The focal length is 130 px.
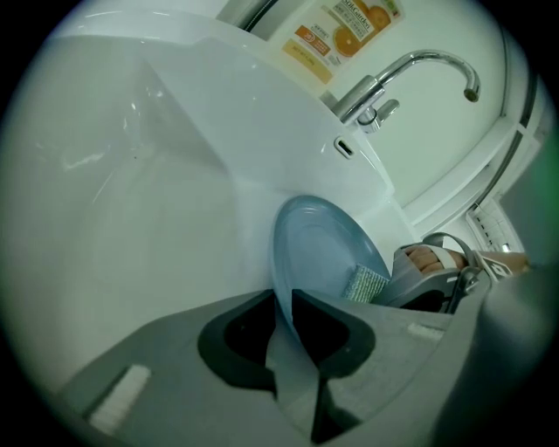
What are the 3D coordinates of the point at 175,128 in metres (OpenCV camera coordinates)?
(-0.107, -0.099, 0.096)

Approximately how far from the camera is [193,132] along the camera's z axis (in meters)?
0.107

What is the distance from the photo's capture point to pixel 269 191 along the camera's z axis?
18.5 cm

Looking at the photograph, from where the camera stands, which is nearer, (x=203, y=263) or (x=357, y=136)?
(x=203, y=263)

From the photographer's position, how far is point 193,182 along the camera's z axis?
0.118 m

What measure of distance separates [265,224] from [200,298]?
0.337ft

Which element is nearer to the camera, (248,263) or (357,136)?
(248,263)

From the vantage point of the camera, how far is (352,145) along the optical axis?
0.596 feet

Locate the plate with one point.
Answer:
(319, 252)

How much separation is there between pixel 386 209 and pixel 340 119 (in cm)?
29.9

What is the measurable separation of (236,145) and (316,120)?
0.106 metres

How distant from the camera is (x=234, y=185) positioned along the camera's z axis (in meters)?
0.152

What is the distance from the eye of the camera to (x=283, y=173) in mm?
182

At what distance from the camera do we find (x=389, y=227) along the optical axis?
1.045 ft

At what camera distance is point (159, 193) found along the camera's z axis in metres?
0.090

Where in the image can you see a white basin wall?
(132, 156)

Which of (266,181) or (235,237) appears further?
(266,181)

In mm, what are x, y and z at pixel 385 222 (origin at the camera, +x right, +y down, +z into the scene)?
(307, -7, 327)

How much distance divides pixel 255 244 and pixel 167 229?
8.6 cm
